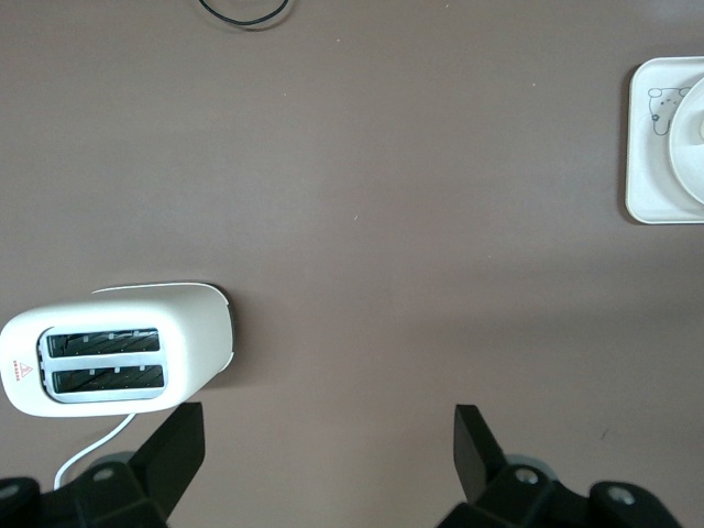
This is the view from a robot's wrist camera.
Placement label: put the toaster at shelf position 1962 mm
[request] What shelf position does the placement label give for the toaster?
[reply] 1962 mm
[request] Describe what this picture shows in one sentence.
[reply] A white toaster lies on a plain grey-brown surface, with a white tray holding a round white item at the right edge, part of a black cable at the top, and two black gripper fingers at the bottom.
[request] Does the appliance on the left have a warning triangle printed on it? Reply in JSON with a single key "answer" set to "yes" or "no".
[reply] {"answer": "yes"}
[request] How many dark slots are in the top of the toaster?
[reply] Two slots
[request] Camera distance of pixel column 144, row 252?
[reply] 0.617 m
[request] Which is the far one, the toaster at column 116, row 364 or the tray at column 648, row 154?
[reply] the tray
